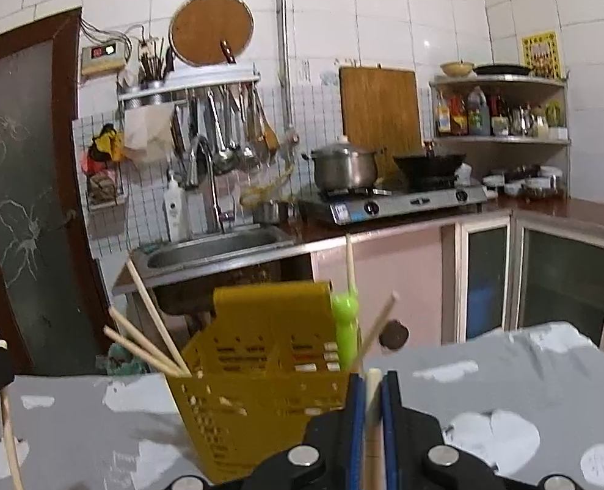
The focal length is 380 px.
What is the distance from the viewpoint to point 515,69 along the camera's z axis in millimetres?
1529

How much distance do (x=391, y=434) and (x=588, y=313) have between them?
58.03 inches

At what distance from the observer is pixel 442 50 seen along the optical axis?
1.806 meters

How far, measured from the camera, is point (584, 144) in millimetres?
1458

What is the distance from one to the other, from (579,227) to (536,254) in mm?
266

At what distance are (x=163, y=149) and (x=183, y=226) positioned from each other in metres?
0.325

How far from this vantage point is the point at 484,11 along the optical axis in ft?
6.042

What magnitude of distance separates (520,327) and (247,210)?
1322mm

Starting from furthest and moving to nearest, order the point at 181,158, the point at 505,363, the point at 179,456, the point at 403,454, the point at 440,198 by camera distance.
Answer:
the point at 181,158 → the point at 440,198 → the point at 505,363 → the point at 179,456 → the point at 403,454

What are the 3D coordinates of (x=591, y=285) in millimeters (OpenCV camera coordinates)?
(1047, 127, 1072)

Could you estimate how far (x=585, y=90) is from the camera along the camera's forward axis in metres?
1.375

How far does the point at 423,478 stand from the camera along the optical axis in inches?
2.58

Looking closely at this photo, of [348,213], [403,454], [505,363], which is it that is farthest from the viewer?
[348,213]

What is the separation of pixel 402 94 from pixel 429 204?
743 mm

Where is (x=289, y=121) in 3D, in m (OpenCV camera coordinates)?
(-0.068, -0.532, 1.572)

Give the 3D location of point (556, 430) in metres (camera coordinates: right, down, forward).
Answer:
(0.241, 0.178, 0.270)

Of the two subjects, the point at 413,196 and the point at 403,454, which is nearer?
the point at 403,454

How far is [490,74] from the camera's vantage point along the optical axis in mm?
1589

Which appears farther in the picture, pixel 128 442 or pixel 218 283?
pixel 218 283

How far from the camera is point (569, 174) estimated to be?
1.586 meters

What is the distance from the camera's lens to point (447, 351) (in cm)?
44.9

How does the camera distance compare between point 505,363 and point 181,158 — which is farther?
point 181,158

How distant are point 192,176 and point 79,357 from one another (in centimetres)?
103.5
